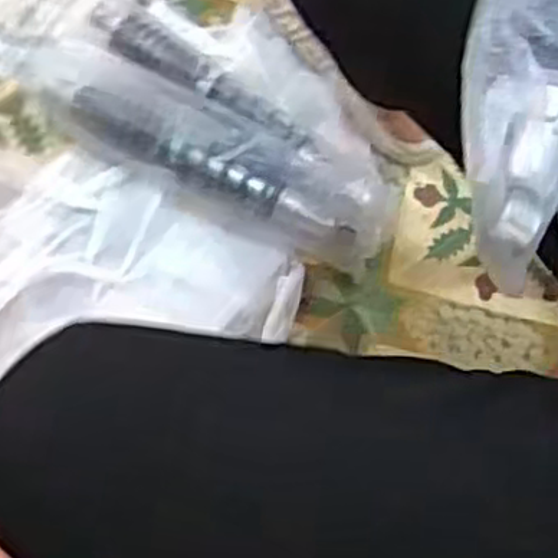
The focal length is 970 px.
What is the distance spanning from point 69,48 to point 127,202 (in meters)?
0.178

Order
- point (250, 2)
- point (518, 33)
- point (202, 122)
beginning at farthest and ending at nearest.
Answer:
1. point (250, 2)
2. point (202, 122)
3. point (518, 33)

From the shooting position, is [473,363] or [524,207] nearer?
[524,207]

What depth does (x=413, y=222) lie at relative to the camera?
1040 millimetres

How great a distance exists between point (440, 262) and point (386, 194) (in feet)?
0.310

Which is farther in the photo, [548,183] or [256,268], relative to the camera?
[256,268]

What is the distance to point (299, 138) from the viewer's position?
100.5 cm

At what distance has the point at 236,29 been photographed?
1062 millimetres

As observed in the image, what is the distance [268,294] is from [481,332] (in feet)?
0.732

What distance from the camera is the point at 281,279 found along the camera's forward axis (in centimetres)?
100.5

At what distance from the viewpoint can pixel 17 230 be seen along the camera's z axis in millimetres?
1013

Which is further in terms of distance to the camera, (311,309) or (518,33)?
(311,309)

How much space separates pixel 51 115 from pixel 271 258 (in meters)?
0.268

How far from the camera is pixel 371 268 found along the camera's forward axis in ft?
3.281

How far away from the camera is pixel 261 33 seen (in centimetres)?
106.4

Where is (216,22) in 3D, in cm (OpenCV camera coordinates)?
(-6.9, -28.5, 107.3)

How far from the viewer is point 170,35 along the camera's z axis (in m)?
1.038

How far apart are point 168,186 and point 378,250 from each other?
8.79 inches

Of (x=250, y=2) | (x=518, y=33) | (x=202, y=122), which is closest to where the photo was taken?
(x=518, y=33)

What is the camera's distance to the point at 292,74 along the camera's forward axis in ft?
3.469

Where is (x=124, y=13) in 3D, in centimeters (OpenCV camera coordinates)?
(-16.3, -28.2, 103.5)

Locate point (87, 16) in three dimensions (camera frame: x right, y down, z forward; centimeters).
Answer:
(-20.3, -27.9, 104.0)

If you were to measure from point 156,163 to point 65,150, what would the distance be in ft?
0.311
